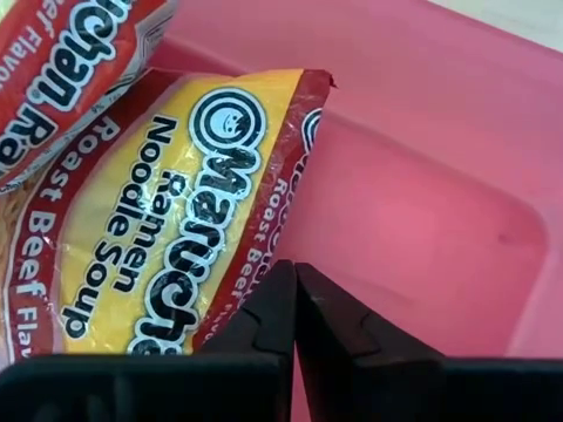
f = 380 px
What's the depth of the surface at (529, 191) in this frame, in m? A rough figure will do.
approx. 0.16 m
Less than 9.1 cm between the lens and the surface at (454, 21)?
no
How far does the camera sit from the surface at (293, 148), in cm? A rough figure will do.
approx. 11 cm
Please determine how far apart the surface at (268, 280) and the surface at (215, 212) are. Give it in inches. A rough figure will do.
approx. 1 in
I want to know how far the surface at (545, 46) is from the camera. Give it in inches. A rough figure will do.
approx. 7 in
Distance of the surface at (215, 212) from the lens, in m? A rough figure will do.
approx. 0.11 m
